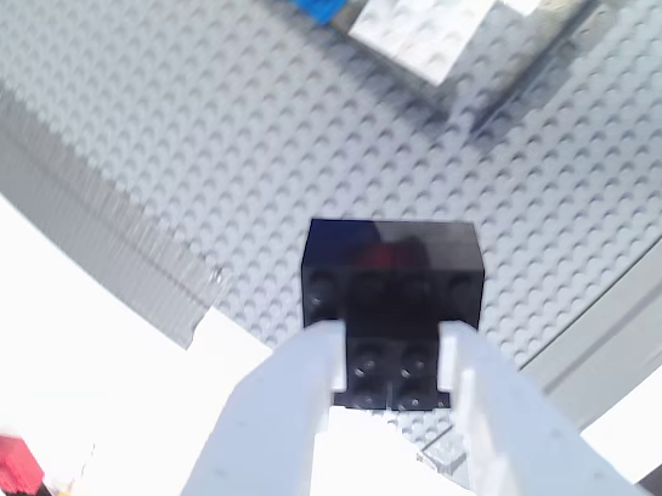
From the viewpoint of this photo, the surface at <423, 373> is 0.119 m away.
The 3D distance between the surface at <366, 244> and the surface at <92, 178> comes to 0.172 m.
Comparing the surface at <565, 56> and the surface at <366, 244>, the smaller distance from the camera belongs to the surface at <366, 244>.
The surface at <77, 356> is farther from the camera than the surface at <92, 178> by 0.056 m.
